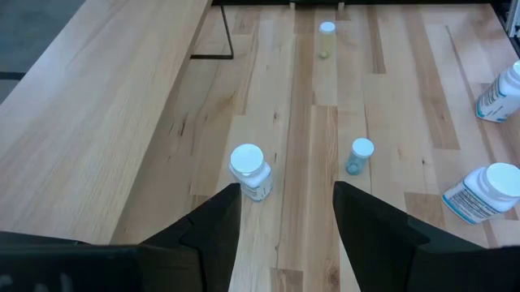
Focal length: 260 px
In 3D, how far are the fingertips from the white bottle near (484, 195)? (Unit: mm)
=> roughly 293 mm
Could you work out how far sideways the hand must move to line up with the white-capped bottle near (499, 100)? (Unit: mm)
=> 325 mm to the right
The white-capped bottle near (499, 100): how far in front of the fingers, along the direction the hand points? (Unit: mm)
=> roughly 276 mm
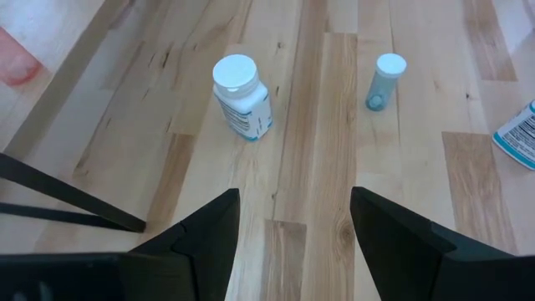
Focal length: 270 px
In 3D, how far are the fingertips from the white cap near (390, 67)? (Unit: mm)
=> roughly 200 mm
Could you work out how far sideways the hand must move to line up with the white bottle near (240, 91)? (Unit: mm)
=> 36 mm to the left
The white bottle near (240, 91): how far in front of the fingers, along the direction the hand points? (Unit: mm)
=> roughly 140 mm
